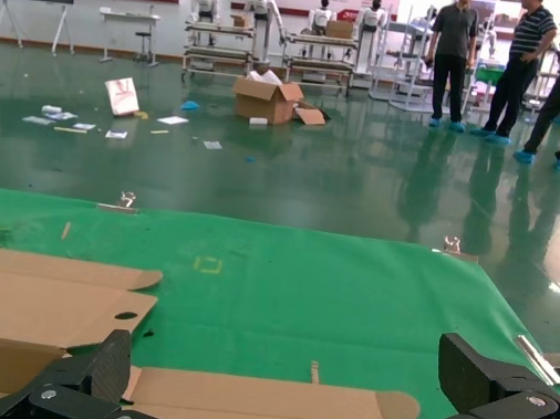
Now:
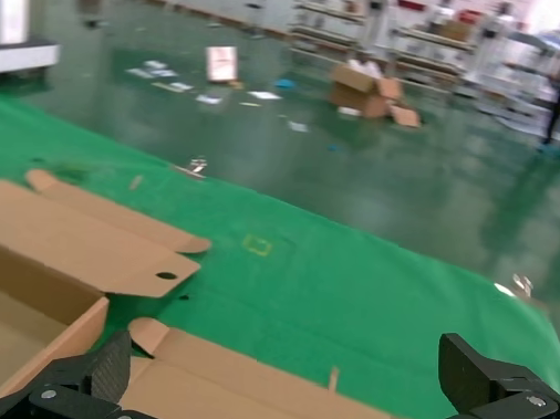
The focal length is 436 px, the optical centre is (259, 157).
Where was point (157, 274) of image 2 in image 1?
[116, 317]
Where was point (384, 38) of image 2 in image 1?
[276, 46]
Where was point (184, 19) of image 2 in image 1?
[72, 58]
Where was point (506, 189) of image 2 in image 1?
[413, 165]
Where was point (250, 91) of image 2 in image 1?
[158, 118]
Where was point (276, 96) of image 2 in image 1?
[184, 119]
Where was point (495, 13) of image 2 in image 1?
[370, 9]
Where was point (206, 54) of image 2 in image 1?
[106, 89]
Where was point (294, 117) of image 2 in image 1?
[206, 136]
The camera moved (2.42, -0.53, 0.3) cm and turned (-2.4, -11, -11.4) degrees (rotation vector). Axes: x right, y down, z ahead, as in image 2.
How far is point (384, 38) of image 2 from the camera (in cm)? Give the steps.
Same point in image 1: (276, 46)
Lens distortion: small
Corrected for the turn = (276, 46) rotated by (2.4, 11, 11.4) degrees = (386, 37)
Parallax in x = 386 - 384 = 2 px, too small to triangulate
Estimated depth: about 574.9 cm
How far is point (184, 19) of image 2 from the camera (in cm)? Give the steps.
Same point in image 1: (72, 58)
Lens distortion: small
Corrected for the turn = (72, 58) rotated by (2.4, 11, 11.4) degrees = (186, 19)
Parallax in x = 186 - 184 = 2 px, too small to triangulate
Estimated depth: about 665.4 cm
